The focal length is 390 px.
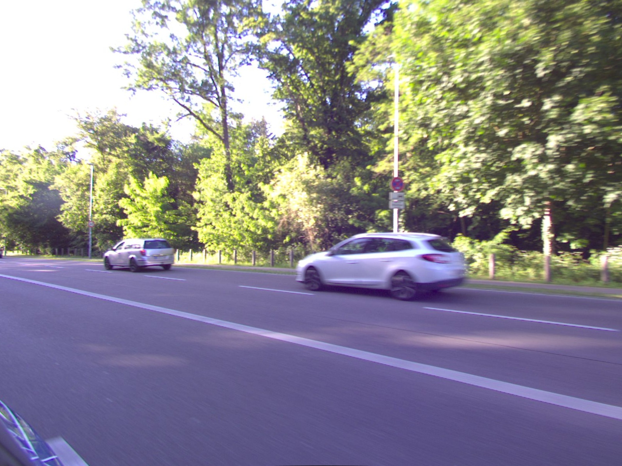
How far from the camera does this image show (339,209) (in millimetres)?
22027

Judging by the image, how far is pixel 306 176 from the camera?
21.8 m

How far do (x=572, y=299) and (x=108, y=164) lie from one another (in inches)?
1695

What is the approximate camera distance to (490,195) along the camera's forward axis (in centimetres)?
1552

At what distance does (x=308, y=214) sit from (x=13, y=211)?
130 feet

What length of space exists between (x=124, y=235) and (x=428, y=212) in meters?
29.8

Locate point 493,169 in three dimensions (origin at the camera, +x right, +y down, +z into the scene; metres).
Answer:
(6.24, -2.10, 13.01)

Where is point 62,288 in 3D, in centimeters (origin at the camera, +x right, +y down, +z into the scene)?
(-773, 168, 1238)

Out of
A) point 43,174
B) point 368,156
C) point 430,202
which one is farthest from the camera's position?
point 43,174

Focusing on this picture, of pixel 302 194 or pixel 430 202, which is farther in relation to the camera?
pixel 430 202

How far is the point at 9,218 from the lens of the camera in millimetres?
42552

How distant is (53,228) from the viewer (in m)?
44.2

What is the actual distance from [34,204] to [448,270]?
4953 centimetres

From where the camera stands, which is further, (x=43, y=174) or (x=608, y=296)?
(x=43, y=174)

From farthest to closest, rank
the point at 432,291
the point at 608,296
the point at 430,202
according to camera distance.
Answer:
the point at 430,202 → the point at 608,296 → the point at 432,291

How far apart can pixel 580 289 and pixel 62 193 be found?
4432 centimetres

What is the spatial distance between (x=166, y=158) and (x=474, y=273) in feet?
129

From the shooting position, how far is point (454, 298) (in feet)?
25.1

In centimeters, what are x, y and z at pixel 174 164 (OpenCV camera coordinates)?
(-1382, -680, 3994)

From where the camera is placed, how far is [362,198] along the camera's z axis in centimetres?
2068

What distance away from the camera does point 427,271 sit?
26.2 ft

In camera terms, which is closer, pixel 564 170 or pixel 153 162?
pixel 564 170

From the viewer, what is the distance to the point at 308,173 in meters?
21.8
